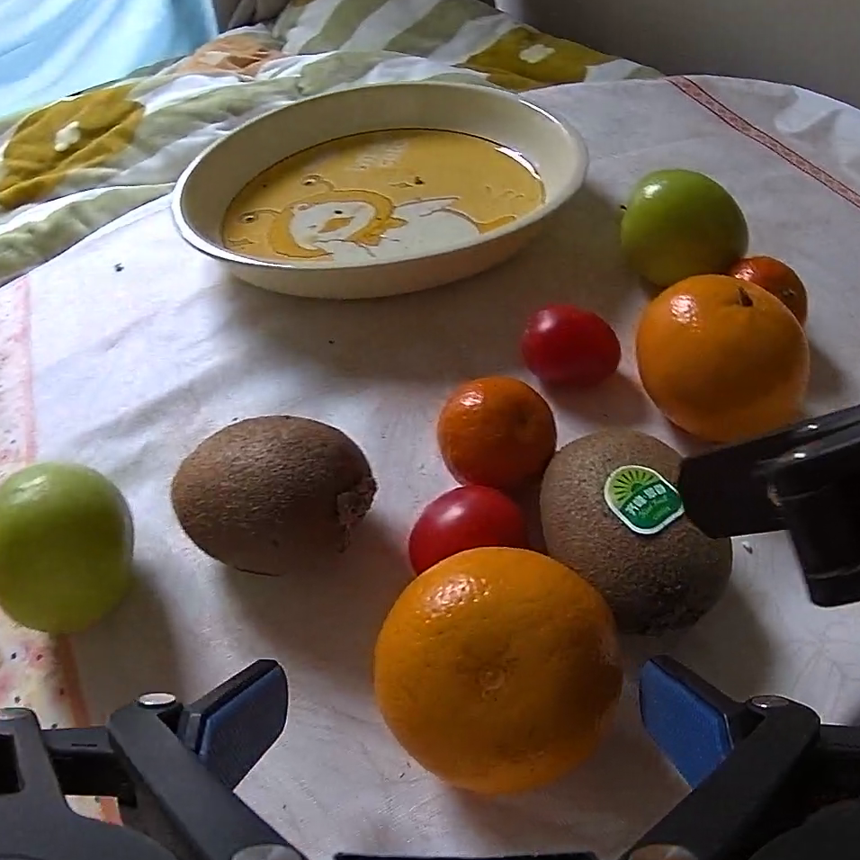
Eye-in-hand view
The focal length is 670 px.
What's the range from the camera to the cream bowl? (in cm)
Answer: About 32.9 centimetres
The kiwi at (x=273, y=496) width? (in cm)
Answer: About 5.5 centimetres
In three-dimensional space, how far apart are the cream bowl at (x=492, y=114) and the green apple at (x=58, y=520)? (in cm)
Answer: About 30.8 centimetres
